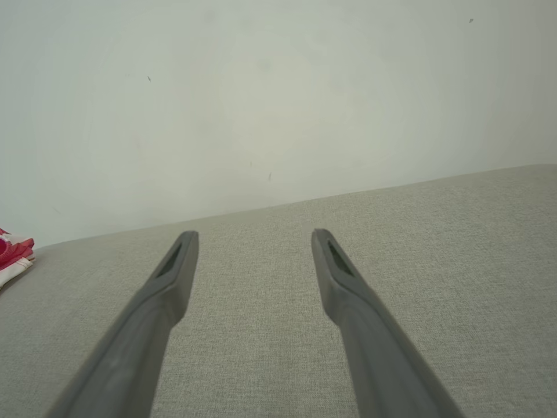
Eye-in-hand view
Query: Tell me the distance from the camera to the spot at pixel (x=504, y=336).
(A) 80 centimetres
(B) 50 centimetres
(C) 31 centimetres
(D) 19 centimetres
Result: (D)
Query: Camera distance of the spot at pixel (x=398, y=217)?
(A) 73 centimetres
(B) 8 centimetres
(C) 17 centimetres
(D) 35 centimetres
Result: (D)
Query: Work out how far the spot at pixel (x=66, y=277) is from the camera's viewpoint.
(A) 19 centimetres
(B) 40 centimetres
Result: (B)
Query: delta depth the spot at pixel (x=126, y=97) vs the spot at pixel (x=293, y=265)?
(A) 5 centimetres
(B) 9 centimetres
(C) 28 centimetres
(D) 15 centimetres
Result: (C)
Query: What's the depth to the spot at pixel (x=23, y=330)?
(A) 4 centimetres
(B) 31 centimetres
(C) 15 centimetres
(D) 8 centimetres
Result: (B)
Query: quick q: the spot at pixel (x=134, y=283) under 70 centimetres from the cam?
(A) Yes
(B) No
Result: (A)
